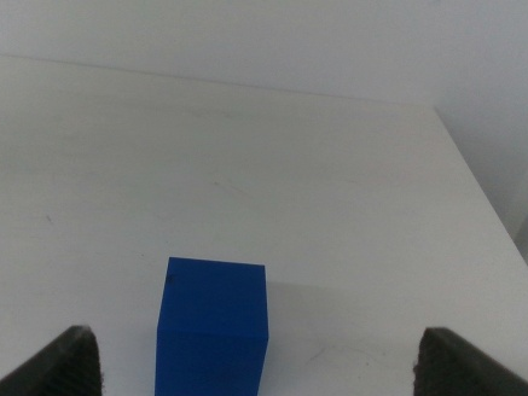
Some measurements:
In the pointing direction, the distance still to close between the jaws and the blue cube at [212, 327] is 10.8 centimeters.
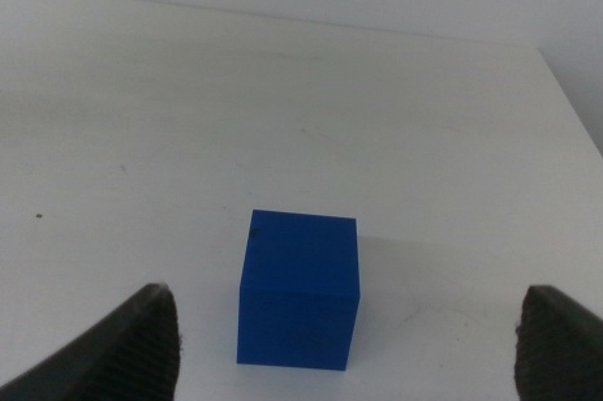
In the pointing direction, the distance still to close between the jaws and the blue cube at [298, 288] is 10.7 centimeters.
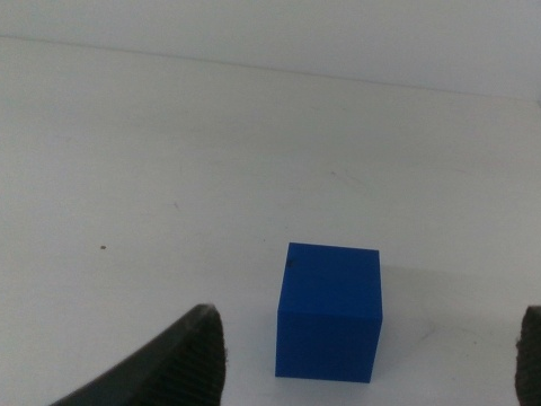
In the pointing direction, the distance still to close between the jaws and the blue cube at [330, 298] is 11.3 centimeters.
